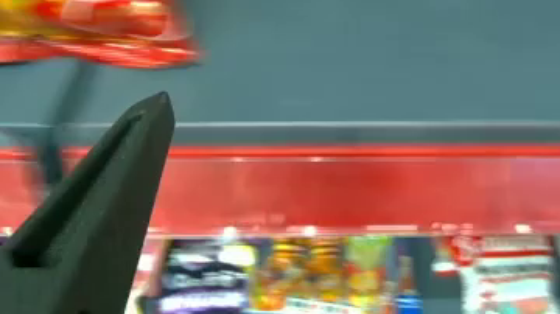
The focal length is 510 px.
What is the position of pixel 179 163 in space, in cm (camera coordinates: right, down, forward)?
(-3.7, 0.3, 20.0)

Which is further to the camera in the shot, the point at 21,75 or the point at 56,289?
the point at 21,75

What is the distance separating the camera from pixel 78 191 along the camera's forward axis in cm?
9.8

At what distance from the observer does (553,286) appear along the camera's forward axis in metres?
0.500

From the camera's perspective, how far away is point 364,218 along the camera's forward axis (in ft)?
0.661

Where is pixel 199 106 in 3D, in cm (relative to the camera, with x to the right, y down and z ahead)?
(-3.1, -2.0, 20.8)

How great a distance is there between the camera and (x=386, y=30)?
0.229 metres

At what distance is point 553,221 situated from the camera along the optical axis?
0.196 metres

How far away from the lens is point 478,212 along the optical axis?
196 millimetres

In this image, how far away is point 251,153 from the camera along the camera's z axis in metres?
0.196

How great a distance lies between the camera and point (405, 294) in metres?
0.516

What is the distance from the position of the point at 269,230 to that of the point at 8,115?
4.50 inches

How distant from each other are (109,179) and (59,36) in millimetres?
150

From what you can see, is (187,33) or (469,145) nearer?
(469,145)

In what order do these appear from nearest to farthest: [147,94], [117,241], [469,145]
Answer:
1. [117,241]
2. [469,145]
3. [147,94]

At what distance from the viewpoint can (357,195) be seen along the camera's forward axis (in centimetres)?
19.8

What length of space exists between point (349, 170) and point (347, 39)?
2.63 inches

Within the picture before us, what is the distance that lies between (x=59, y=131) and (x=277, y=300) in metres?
0.345

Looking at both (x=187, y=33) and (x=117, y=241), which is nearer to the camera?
(x=117, y=241)

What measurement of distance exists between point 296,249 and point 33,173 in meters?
0.357

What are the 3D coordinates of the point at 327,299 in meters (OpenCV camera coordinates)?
(0.048, 0.139, 0.503)

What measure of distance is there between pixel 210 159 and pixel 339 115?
52mm

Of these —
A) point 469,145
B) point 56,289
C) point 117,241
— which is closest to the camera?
point 56,289
